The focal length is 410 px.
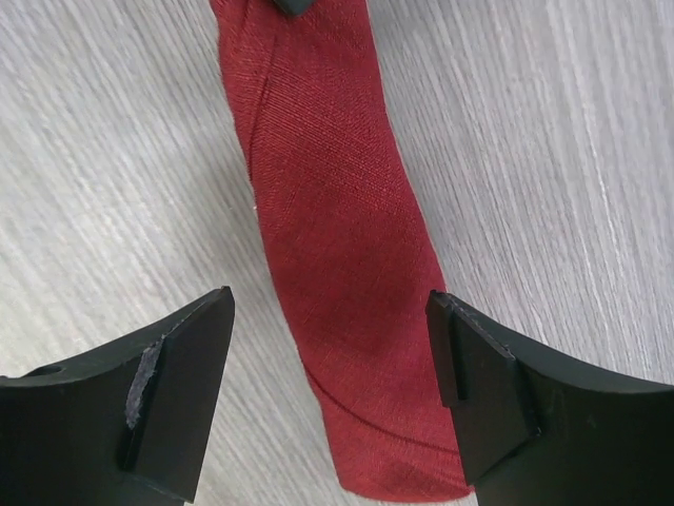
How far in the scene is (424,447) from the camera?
0.19 metres

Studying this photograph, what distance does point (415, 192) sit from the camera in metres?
0.19

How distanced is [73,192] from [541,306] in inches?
8.80

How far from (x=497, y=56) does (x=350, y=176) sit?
89 mm

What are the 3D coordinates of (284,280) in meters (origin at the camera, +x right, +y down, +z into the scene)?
(-0.021, 0.011, 0.163)

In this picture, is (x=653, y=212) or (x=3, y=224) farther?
(x=653, y=212)

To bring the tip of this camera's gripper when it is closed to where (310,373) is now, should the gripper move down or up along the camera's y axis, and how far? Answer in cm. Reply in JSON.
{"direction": "down", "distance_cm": 3.6}

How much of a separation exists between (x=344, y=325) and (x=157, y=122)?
11.0cm

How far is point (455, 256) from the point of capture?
0.20 m

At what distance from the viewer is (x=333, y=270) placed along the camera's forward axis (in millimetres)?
161

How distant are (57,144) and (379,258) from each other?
5.19 inches

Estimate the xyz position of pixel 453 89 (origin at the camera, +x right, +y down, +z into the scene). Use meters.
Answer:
(0.049, -0.070, 0.177)

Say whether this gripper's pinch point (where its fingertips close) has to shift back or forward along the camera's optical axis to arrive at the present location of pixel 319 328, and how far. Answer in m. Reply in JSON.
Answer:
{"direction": "forward", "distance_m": 0.021}

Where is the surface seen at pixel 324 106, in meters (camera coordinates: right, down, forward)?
(-0.005, -0.050, 0.142)

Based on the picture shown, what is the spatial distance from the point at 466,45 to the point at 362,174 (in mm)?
77

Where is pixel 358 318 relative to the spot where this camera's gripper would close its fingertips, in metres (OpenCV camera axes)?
(0.011, 0.009, 0.020)

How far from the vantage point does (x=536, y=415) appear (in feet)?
0.24

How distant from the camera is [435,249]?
19.5 centimetres

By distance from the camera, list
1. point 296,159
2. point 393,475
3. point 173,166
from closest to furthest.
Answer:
point 296,159, point 173,166, point 393,475

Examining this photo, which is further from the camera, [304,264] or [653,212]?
[653,212]

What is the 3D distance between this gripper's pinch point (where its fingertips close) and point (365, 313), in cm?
2.5

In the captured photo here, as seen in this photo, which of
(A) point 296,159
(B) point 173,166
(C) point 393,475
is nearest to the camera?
(A) point 296,159

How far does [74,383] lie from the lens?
62mm

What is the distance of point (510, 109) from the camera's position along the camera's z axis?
183 millimetres

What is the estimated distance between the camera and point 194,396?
0.367ft
